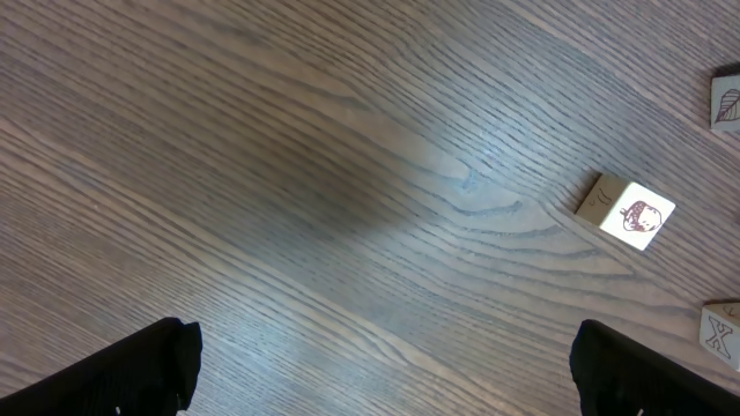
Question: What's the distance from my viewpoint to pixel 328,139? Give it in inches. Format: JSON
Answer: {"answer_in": 9.0}

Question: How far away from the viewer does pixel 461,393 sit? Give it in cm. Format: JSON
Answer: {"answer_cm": 27.0}

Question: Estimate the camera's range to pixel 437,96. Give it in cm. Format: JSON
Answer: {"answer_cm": 22.2}

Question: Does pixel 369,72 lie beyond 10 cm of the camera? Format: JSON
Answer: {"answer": true}

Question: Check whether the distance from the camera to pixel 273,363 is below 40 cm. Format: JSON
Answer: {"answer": true}

